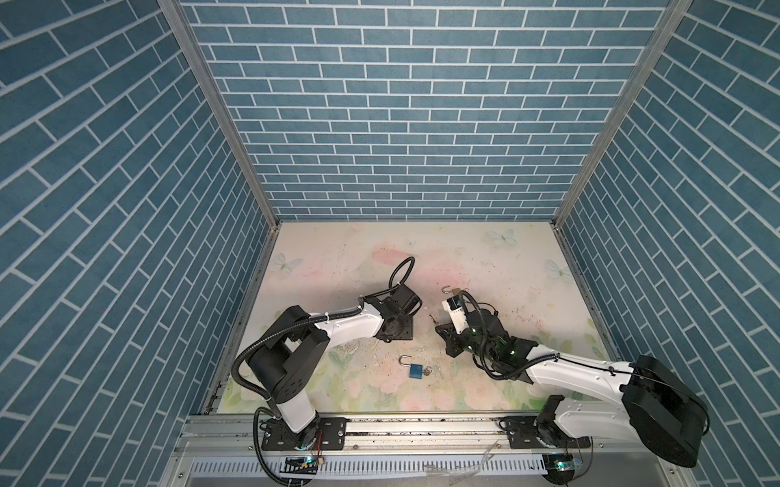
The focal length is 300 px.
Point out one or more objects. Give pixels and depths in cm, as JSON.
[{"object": "aluminium rail base", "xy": [205, 449], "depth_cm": 73.4}, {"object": "blue padlock", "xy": [416, 371], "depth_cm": 84.8}]
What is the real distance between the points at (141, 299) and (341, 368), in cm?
49.9
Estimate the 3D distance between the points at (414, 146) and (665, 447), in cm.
92.5
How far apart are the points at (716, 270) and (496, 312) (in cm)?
46.4
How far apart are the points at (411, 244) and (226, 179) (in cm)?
66.1
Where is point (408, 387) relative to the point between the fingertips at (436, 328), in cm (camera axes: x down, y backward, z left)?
15.9, 1.8, 7.9
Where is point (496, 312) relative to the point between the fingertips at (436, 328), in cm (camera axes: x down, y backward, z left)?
-7.1, 12.1, -13.1
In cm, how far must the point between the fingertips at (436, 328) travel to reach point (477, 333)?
20.2
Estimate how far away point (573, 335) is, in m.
0.934
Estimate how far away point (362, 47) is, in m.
0.784
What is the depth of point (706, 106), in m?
0.667
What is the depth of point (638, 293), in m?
0.849
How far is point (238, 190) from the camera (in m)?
1.030
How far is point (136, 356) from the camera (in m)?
0.625
